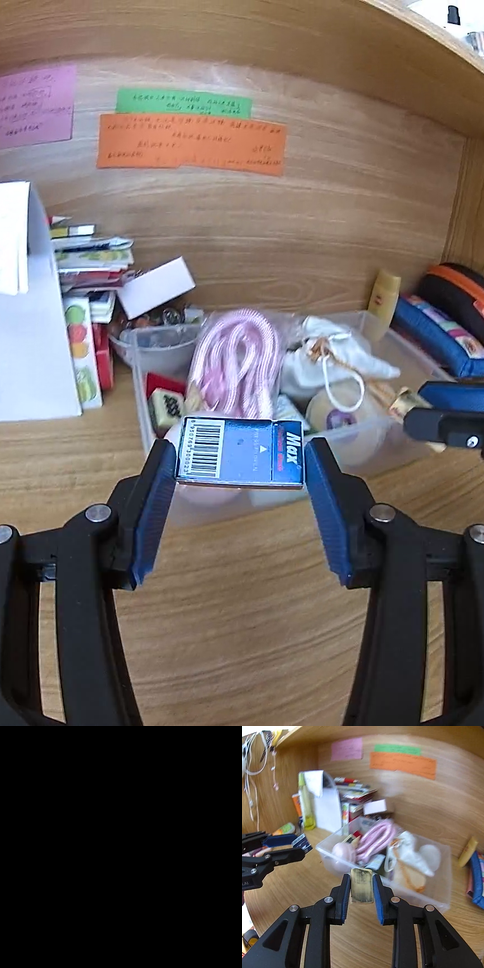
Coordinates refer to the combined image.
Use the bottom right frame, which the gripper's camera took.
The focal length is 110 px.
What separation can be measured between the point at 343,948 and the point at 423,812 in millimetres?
393

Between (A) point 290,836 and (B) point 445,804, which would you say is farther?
(B) point 445,804

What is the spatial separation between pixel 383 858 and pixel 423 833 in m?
0.206

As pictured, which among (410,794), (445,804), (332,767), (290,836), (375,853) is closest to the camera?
(290,836)

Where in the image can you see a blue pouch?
(481, 880)

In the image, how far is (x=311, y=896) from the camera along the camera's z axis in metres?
0.205

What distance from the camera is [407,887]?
16.9 cm

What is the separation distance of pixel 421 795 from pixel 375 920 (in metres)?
0.343

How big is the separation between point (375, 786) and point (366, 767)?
0.253 feet

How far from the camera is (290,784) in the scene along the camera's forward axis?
33.8 cm

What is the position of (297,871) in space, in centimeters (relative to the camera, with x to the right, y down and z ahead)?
(-16.5, 6.2, 25.3)

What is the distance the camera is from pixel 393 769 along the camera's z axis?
0.288 m

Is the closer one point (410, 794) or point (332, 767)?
point (410, 794)

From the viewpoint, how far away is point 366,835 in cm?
28.0

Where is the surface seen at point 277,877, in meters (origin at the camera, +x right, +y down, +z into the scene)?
(-0.222, 0.078, 0.231)

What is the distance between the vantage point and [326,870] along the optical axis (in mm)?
262

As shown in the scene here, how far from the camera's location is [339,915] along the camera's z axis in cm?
6.3

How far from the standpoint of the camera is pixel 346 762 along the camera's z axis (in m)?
0.345
